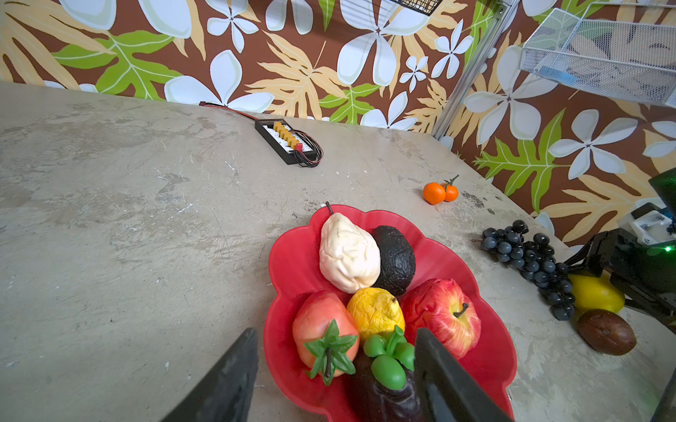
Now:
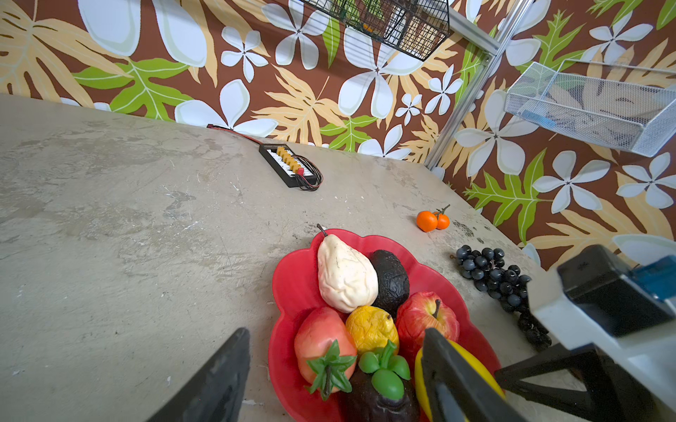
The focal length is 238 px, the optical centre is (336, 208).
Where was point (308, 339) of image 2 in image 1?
[306, 322]
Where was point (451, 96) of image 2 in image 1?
[460, 56]
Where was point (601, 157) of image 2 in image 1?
[628, 114]
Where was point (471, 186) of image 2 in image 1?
[481, 155]
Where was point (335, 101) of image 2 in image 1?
[334, 69]
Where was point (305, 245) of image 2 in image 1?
[305, 223]
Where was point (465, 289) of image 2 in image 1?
[475, 262]
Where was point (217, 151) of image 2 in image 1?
[211, 129]
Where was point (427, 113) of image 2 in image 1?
[434, 77]
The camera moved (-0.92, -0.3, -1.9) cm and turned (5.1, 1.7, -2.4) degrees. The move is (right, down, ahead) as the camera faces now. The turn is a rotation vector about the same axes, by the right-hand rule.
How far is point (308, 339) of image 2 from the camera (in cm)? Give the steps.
In image 1: (306, 322)
Lens distortion: small, but non-square pixels can throw off triangulation
Depth by eye ≈ 19.8 cm
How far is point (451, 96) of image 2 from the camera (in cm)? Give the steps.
In image 1: (460, 56)
Lens distortion: small, but non-square pixels can throw off triangulation
Depth by eye ≈ 81.2 cm
